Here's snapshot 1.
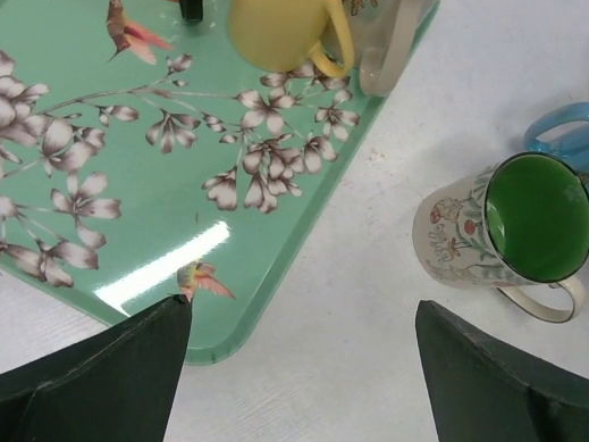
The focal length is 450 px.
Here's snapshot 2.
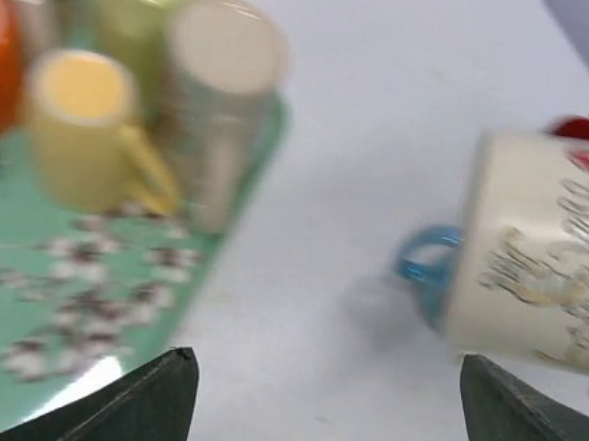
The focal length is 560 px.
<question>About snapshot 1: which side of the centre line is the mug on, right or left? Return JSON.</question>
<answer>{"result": "right"}</answer>
